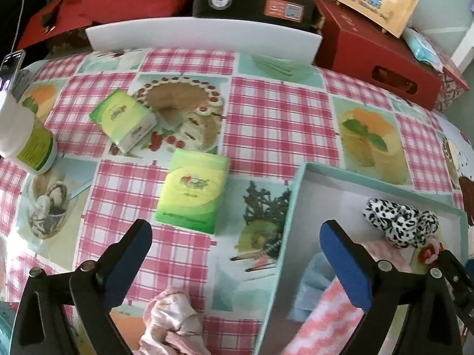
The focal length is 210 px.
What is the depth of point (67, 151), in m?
0.18
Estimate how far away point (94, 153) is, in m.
0.19
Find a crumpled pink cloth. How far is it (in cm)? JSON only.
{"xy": [173, 335], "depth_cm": 10.2}
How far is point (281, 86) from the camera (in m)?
0.24
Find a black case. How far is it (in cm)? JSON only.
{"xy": [256, 3], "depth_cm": 23.6}
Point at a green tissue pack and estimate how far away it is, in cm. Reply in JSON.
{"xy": [193, 191], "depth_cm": 15.3}
